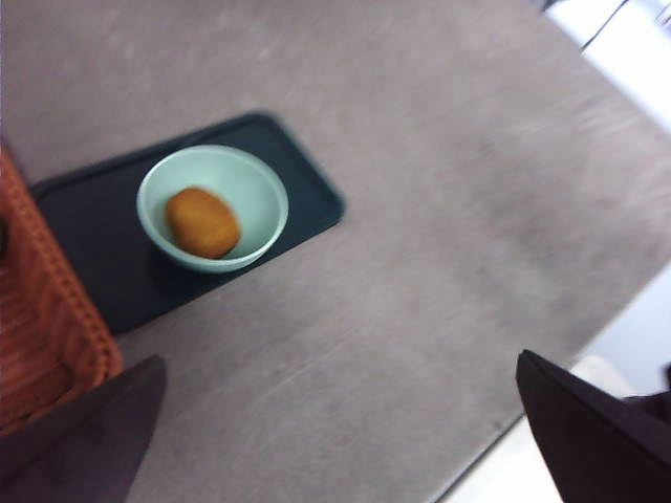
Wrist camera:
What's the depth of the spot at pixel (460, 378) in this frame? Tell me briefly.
45.8 cm, roughly.
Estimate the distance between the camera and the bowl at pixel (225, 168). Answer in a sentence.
I'd estimate 45.4 cm.
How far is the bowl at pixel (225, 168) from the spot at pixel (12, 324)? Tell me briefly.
21.5 cm or so.
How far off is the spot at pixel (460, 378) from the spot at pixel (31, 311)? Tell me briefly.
roughly 37.2 cm
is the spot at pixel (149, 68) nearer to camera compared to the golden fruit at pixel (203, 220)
No.
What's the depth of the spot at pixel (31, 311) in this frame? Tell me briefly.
Roughly 37.1 cm from the viewpoint.
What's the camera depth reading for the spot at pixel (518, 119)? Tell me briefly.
Around 67.9 cm.
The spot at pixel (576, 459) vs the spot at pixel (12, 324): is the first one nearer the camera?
Yes.
